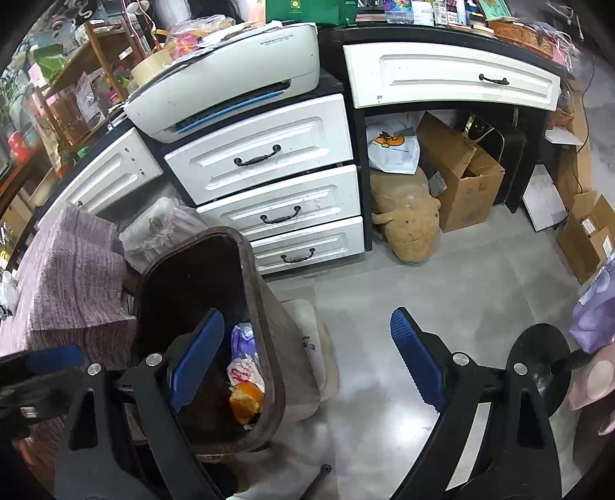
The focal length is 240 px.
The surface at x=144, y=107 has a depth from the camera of 32 cm.
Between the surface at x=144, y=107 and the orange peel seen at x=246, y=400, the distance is 61 cm.
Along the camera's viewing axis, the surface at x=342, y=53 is 34 cm out.
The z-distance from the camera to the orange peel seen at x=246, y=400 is 38 cm.
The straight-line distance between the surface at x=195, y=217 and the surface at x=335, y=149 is 41 cm.
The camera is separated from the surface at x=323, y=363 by 48 cm.
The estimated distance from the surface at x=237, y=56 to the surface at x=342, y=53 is 20 cm.
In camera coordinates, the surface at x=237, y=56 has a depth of 28 cm.
